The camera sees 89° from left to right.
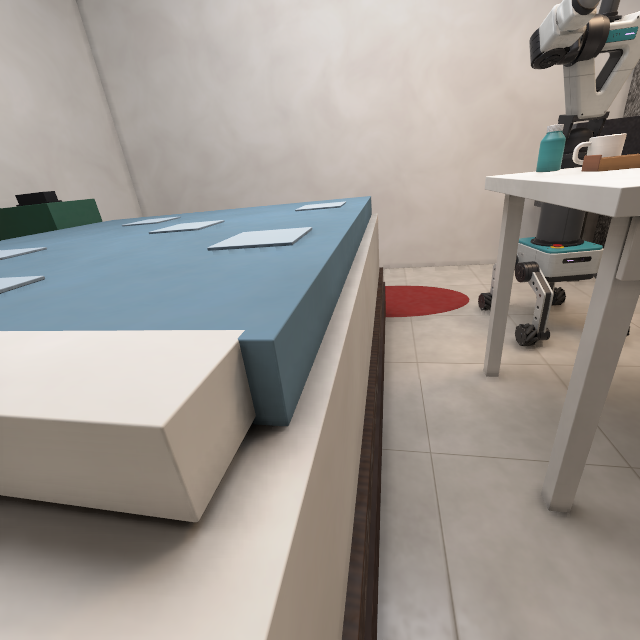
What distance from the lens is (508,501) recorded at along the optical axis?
2.605 ft

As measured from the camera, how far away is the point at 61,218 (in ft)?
5.640

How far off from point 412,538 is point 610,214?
2.416 feet

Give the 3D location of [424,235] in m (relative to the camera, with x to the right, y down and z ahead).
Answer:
(0.839, -0.679, 2.588)

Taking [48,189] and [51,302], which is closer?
[51,302]

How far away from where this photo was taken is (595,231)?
234.5 cm

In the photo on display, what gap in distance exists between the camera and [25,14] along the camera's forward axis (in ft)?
6.699

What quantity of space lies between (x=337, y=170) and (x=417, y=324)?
1.475m

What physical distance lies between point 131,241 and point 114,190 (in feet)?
7.525

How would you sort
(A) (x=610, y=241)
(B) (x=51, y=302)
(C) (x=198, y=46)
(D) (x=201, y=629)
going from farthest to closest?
(C) (x=198, y=46)
(A) (x=610, y=241)
(B) (x=51, y=302)
(D) (x=201, y=629)

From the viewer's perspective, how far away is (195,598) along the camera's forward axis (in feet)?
0.582

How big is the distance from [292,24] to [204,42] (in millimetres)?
663

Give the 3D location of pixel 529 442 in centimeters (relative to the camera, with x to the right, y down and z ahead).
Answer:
(61.8, 36.1, 95.0)

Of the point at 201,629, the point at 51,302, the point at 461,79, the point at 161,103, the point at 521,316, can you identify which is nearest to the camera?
the point at 201,629

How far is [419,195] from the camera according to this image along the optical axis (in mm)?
2474

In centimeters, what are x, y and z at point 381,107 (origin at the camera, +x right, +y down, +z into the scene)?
(43.6, -150.8, 228.7)

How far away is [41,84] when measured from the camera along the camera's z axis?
2.131m

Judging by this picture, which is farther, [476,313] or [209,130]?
[209,130]

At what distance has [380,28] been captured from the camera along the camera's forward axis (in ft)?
6.916

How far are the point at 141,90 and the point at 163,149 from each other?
0.425m

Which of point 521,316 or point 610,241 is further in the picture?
point 521,316

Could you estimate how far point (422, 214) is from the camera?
2.526 metres

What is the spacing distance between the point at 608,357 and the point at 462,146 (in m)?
2.199
